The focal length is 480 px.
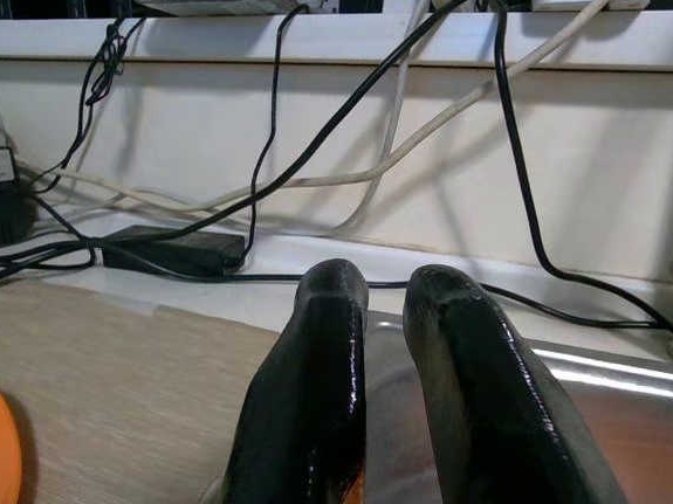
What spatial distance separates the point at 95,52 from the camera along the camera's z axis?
0.468 metres

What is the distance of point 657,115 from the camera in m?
0.351

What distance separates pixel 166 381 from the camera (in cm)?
29.5

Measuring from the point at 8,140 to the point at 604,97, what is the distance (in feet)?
2.131

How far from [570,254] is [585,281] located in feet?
0.203

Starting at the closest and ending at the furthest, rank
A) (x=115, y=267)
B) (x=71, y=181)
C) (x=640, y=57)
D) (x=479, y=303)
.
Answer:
1. (x=479, y=303)
2. (x=640, y=57)
3. (x=115, y=267)
4. (x=71, y=181)

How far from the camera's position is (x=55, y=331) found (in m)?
0.350

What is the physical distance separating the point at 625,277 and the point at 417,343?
38.5 cm

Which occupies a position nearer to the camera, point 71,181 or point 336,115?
point 336,115

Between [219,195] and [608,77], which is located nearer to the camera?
[608,77]

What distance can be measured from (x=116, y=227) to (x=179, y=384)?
0.955 feet

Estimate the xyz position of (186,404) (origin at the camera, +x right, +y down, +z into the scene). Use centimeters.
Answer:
(-8.7, 8.8, 27.5)

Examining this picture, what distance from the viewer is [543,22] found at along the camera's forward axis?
0.327m

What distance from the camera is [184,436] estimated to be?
0.820 ft

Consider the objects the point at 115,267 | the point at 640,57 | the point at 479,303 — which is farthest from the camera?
the point at 115,267

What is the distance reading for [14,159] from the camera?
53.3 cm

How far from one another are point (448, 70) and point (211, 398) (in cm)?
31.4

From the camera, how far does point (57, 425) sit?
255mm

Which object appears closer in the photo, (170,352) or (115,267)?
(170,352)

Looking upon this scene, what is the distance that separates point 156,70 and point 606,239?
1.529 feet

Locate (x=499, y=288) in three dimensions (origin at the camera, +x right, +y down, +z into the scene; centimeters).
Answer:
(14.5, 3.2, 41.2)

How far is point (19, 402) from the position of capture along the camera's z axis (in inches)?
10.65

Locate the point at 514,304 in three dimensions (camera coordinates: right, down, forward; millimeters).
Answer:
(157, 46, 409)
